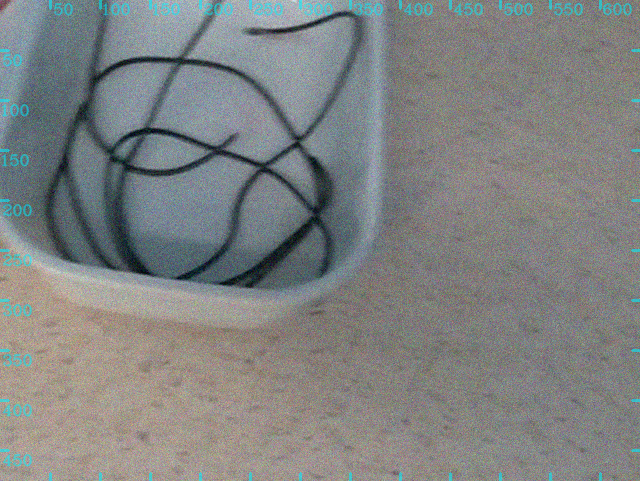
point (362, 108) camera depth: 329 millimetres
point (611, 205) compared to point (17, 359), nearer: point (17, 359)
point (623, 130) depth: 431 millimetres
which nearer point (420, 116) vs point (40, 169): point (40, 169)
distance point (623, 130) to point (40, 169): 341 millimetres
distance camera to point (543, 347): 346 millimetres
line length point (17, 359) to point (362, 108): 199 millimetres
